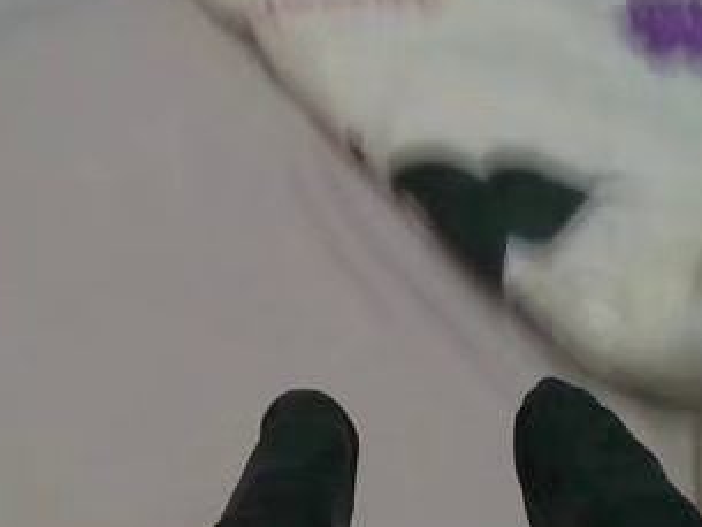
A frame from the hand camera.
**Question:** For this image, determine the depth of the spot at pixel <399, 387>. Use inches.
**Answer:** 20.1

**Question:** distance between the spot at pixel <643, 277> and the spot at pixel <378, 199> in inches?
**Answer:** 7.9

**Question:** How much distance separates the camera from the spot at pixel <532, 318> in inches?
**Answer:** 21.0

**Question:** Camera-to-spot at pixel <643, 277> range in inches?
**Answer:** 18.9

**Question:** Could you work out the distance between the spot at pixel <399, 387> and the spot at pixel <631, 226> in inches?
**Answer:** 6.0

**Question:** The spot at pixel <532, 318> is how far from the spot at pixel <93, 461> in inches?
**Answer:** 10.0

